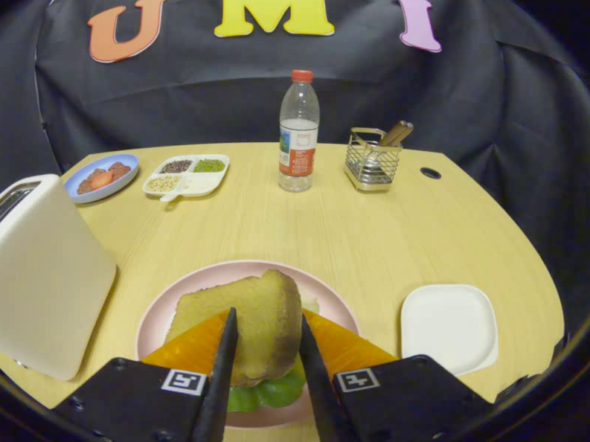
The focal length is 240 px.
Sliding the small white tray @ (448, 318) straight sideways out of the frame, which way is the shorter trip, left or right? right
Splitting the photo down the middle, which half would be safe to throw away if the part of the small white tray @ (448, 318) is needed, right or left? left
